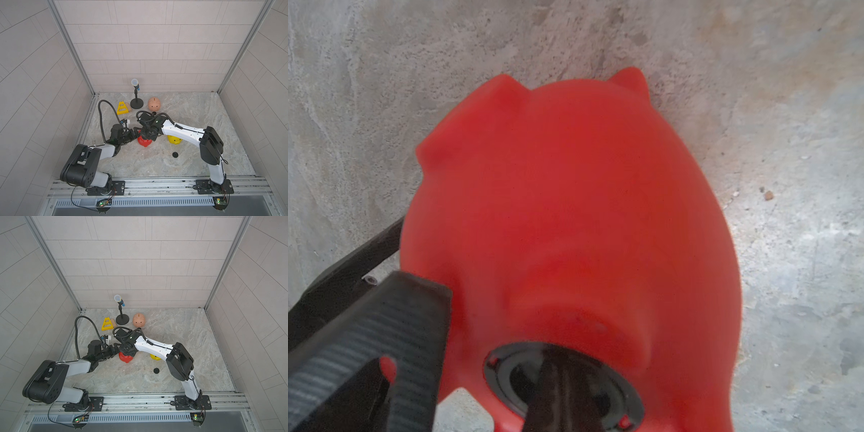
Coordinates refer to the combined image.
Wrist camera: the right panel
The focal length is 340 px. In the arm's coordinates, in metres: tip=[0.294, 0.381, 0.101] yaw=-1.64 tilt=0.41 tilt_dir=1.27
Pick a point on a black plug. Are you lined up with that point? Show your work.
Black plug: at (505, 373)
Where the gripper would land: (631, 220)
Gap right in the image ≈ -0.013 m
Gap up in the image ≈ 0.003 m
Image right, in the arm's axes = (cos(yaw), sin(yaw)) = (cos(-1.64), sin(-1.64)) = (-0.069, -0.998)
Image up, in the arm's axes = (-sin(yaw), cos(yaw)) = (0.998, -0.069)
Move = gap right × image right + gap up × image up = -0.013 × (-0.069, -0.998) + 0.003 × (0.998, -0.069) = (0.004, 0.013) m
Goal = tip + move = (0.294, 0.381) + (0.004, 0.013) = (0.298, 0.394) m
Distance to move = √(0.004² + 0.013²) = 0.014 m
Lined up (within 0.02 m)? 0.014 < 0.02, so yes
